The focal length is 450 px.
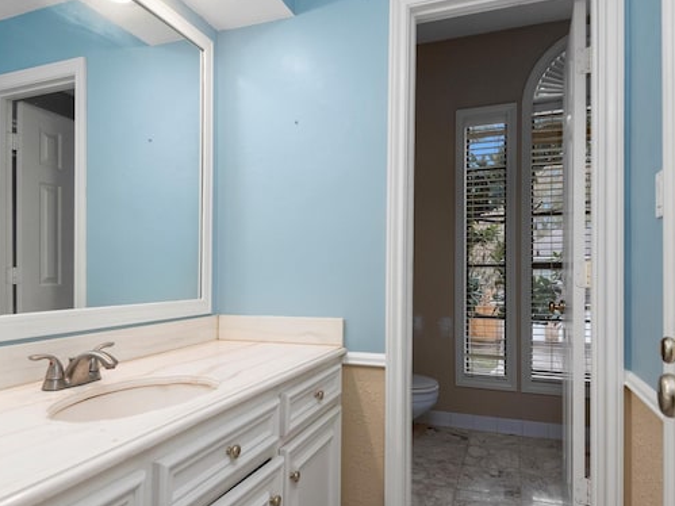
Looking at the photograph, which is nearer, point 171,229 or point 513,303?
point 171,229

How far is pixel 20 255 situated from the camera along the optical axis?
4.05 ft

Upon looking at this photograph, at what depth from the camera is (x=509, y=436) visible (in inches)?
116

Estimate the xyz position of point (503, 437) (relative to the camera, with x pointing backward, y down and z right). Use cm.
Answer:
(-292, 123, 111)

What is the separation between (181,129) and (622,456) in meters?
1.94

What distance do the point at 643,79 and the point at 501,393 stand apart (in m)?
2.33

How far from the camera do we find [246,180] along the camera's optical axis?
1.92 meters

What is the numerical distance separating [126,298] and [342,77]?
1142mm

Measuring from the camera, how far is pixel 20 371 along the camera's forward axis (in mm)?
1168

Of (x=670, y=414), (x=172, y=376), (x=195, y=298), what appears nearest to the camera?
(x=670, y=414)

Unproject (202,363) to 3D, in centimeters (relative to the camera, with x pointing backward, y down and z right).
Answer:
(-141, 35, -42)

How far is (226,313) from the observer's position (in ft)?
6.34

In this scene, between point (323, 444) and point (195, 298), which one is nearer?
point (323, 444)

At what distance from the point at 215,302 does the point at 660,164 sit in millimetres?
1622

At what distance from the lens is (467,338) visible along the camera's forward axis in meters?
3.14

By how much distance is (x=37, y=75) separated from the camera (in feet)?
4.23

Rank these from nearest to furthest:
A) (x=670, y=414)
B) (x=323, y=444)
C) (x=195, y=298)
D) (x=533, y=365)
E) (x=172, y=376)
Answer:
1. (x=670, y=414)
2. (x=172, y=376)
3. (x=323, y=444)
4. (x=195, y=298)
5. (x=533, y=365)

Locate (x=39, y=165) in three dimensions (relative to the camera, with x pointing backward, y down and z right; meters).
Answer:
(-1.29, -0.24, -0.84)

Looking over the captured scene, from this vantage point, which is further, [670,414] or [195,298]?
[195,298]

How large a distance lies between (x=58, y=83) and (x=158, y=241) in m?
0.60

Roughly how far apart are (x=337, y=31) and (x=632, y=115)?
3.61 feet

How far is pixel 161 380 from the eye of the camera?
1251mm

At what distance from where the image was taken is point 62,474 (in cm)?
64
